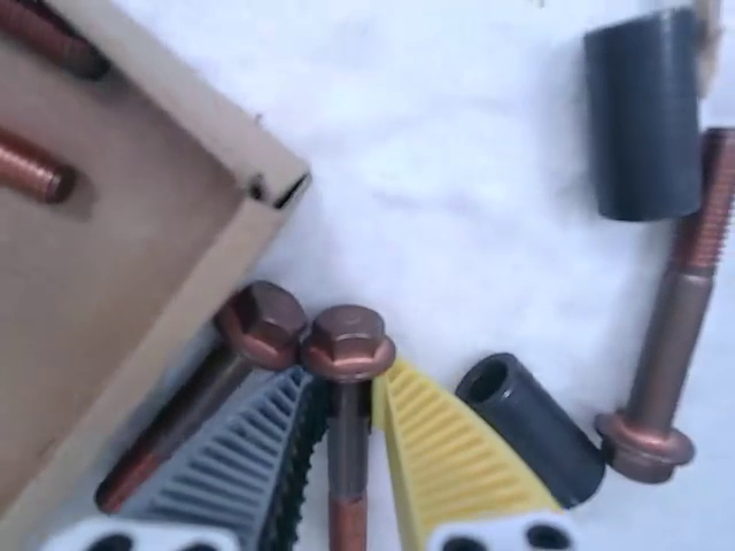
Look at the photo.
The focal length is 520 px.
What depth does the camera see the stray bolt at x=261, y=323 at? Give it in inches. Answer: 4.9 in
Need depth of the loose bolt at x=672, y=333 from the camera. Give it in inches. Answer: 4.9 in
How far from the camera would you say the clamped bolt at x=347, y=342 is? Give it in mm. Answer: 115 mm
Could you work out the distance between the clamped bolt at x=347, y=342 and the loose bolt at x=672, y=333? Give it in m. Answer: 0.078 m
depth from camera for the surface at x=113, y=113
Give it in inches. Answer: 5.0 in
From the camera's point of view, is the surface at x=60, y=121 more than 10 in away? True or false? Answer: false
